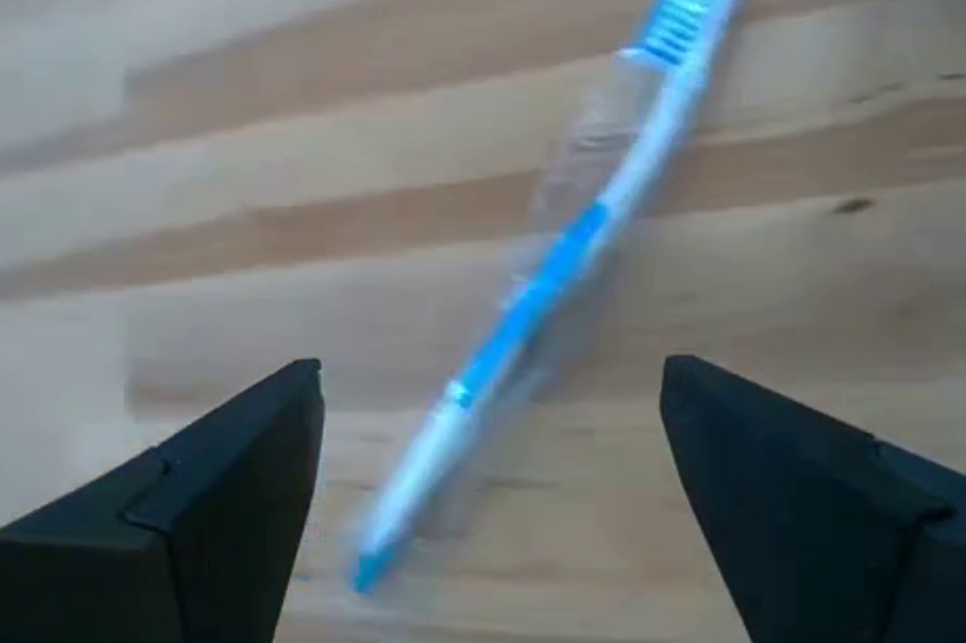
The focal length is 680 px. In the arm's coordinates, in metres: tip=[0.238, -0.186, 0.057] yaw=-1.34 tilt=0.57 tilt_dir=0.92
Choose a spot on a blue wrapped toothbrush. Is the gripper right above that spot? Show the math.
Blue wrapped toothbrush: at (563, 265)
Going straight down, the gripper lands at: (584, 354)
Offset right in the picture ~ -0.004 m
Offset up in the picture ~ 0.023 m
Picture right, in the arm's axes = (cos(yaw), sin(yaw)) = (cos(-1.34), sin(-1.34)) = (0.229, -0.973)
Picture up, in the arm's axes = (-sin(yaw), cos(yaw)) = (0.973, 0.229)
Move = offset right * picture right + offset up * picture up = -0.004 * (0.229, -0.973) + 0.023 * (0.973, 0.229) = (0.021, 0.009) m
New position = tip + move = (0.238, -0.186) + (0.021, 0.009) = (0.259, -0.177) m
Distance to move = sqrt(0.021**2 + 0.009**2) = 0.023 m
Lined up (within 0.02 m)? 0.023 >= 0.02, so no
